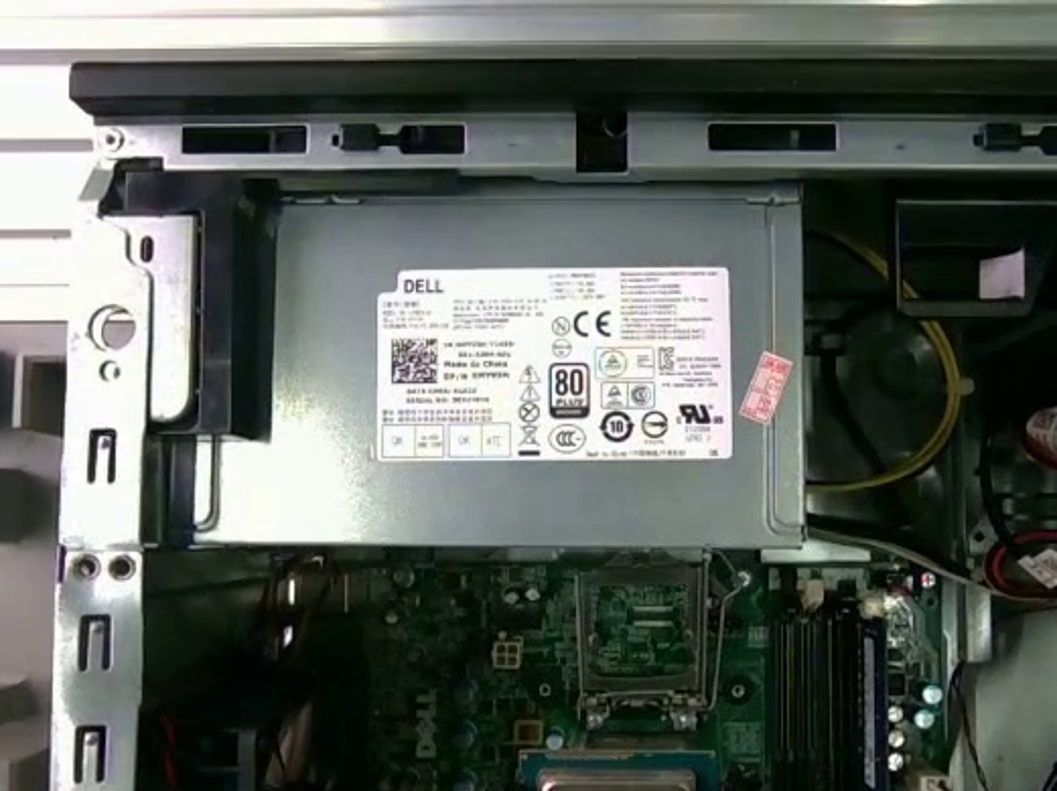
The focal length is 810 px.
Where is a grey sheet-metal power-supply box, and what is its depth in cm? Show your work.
Position in the image: (520, 364)
Edges: (274, 366), (792, 366)
Span in the image = 792 − 274 = 518 px
Actual span ≈ 11.3 cm
Depth = focal length × actual span ÷ span in the image = 810 × 11.3 ÷ 518 = 17.7 cm
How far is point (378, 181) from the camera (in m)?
0.173
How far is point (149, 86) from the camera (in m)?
0.165
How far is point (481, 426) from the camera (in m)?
0.176
